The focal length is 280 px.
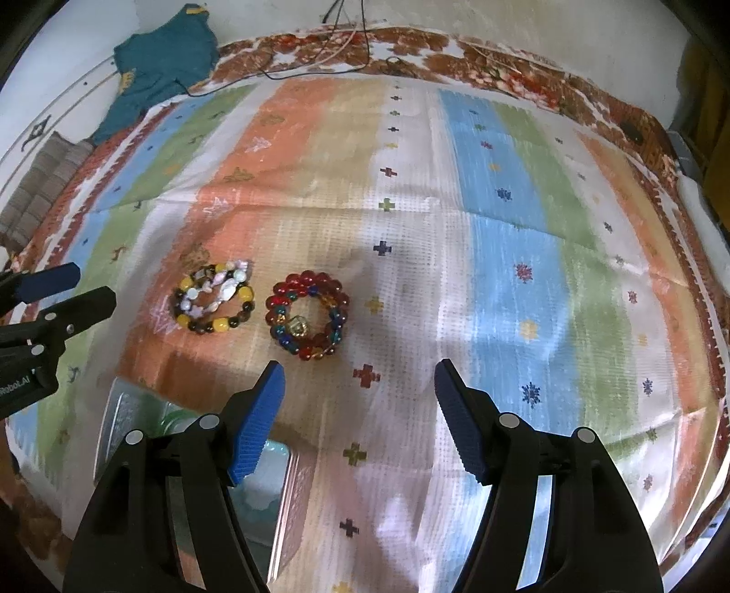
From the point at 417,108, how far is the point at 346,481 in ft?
1.655

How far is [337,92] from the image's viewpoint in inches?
16.09

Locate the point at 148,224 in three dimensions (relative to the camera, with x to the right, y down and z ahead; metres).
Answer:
(-0.273, -0.093, 0.268)

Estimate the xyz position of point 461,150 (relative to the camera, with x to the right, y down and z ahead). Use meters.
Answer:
(0.134, -0.202, 0.331)

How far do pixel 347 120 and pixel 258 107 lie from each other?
182mm

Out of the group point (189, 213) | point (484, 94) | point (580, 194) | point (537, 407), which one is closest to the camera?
point (537, 407)

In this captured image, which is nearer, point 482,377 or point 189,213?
point 482,377

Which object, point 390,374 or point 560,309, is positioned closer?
point 390,374

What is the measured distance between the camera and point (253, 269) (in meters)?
0.245

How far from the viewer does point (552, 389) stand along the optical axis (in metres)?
0.194

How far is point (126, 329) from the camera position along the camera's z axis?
0.204 meters

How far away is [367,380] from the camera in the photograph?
19.8cm

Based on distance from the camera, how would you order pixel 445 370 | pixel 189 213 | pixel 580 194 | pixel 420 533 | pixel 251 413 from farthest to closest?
pixel 580 194 > pixel 189 213 > pixel 420 533 > pixel 445 370 > pixel 251 413

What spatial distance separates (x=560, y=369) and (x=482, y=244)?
0.141 meters

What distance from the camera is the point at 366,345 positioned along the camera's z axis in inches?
8.33

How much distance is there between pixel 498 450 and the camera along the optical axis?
0.065 m

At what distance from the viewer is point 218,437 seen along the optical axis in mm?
66

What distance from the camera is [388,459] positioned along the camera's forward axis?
0.543 feet

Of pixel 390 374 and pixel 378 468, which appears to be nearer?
pixel 378 468

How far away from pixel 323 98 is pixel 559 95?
0.633m

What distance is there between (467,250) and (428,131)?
224mm

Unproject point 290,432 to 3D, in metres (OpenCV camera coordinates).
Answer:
(-0.054, 0.098, 0.183)

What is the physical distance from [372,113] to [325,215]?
0.778 feet
